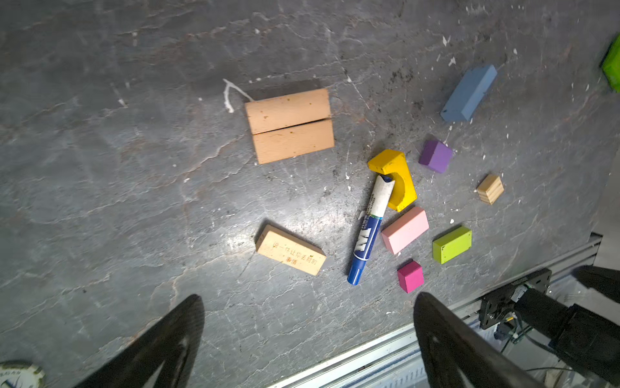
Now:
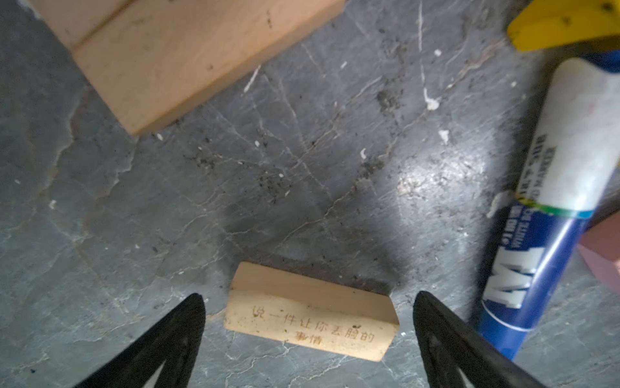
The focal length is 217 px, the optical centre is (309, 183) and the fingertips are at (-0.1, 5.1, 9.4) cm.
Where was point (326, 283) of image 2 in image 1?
[300, 239]
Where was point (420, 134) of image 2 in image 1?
[342, 185]
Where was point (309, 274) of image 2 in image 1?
[293, 234]
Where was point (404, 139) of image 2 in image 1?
[338, 186]
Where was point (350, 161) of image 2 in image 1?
[320, 190]
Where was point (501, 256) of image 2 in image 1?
[361, 232]
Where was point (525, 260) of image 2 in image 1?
[366, 233]
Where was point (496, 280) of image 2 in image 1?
[358, 242]
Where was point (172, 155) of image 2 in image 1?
[257, 172]
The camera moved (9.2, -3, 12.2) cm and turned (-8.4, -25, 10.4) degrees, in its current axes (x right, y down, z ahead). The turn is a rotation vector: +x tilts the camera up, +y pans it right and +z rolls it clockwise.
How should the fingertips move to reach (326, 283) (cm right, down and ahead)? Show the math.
Match in image 1: (300, 239)
Lens distortion: small
With the camera's turn undone = (300, 239) rotated by (8.4, 25, -10.4) degrees = (406, 201)
Parallax in y = 201 - 283 = -82 px
Pixels from centre = 201 - 183 = 18 px
Depth = (focal length × move down - pixels from centre × move ahead) / parallax = (217 × (-3) - 18 × 12.2) / (-82) = (-651 - 219.6) / (-82) = -870.6 / (-82) = 10.6 cm
Right of the camera ≈ 0.8 cm
Down from the camera ≈ 4.6 cm
Offset = (right, down, depth) - fingertips = (0.8, 4.6, 10.6) - (-0.1, 5.1, 9.4) = (0.9, -0.5, 1.2) cm
Would closing now pinch that exact spot? maybe
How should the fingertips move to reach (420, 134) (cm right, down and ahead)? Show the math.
Match in image 1: (342, 185)
Lens distortion: small
With the camera's turn undone = (342, 185) rotated by (8.4, 25, -10.4) degrees = (451, 133)
Parallax in x = 451 - 420 = 31 px
Pixels from centre = 451 - 309 = 142 px
Depth = (focal length × move right - pixels from centre × move ahead) / parallax = (217 × 9.2 - 142 × 12.2) / 31 = (1996.4 - 1732.4) / 31 = 264 / 31 = 8.5 cm
Right of the camera = (x - centre x) × depth / focal length = (420 - 309) × 8.5 / 217 = 4.3 cm
Down from the camera = (y - centre y) × depth / focal length = (134 - 183) × 8.5 / 217 = -1.9 cm
Offset = (right, down, depth) - fingertips = (4.3, -1.9, 8.5) - (-0.1, 5.1, 9.4) = (4.4, -7.0, -0.9) cm
Would closing now pinch that exact spot? no
